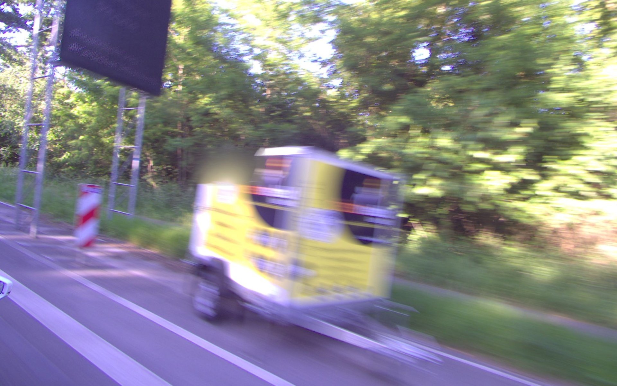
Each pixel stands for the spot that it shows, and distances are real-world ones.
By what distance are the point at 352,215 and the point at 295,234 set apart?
2.42 feet

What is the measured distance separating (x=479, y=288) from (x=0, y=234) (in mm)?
10356

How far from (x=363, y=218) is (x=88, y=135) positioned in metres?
22.0

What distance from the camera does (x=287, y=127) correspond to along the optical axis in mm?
10762

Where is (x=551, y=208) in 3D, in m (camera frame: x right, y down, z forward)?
(6.51, 0.19, 8.52)

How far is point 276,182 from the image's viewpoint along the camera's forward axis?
123 inches

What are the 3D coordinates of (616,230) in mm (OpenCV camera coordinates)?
(7994, 715, 8259)

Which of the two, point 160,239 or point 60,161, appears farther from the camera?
point 60,161

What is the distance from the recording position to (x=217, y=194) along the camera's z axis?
4262mm

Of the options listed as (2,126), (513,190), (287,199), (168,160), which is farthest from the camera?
(2,126)

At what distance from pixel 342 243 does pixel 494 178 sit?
616 cm

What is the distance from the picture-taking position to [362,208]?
3510 millimetres

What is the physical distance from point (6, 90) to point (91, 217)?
95.1 ft

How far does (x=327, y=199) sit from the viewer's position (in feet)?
10.3

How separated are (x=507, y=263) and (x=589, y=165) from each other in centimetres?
317

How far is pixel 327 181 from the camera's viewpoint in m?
3.13

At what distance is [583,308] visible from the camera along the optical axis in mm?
6352

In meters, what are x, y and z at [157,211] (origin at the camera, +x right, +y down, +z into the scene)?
(-6.60, 0.41, 13.75)

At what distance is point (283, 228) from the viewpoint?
2.96 m

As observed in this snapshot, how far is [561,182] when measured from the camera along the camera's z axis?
8.34 meters

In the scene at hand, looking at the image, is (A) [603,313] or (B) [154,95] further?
(B) [154,95]

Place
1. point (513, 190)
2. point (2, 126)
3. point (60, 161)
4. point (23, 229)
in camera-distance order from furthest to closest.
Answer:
point (2, 126)
point (60, 161)
point (513, 190)
point (23, 229)

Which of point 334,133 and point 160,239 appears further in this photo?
point 334,133
